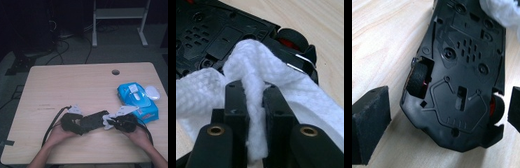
more distant: point (322, 137) or point (289, 68) - Point (289, 68).
more distant: point (284, 133) or point (272, 9) - Point (272, 9).
more distant: point (225, 25) or point (292, 93) - Point (225, 25).
point (264, 26) observed depth - 14 cm.
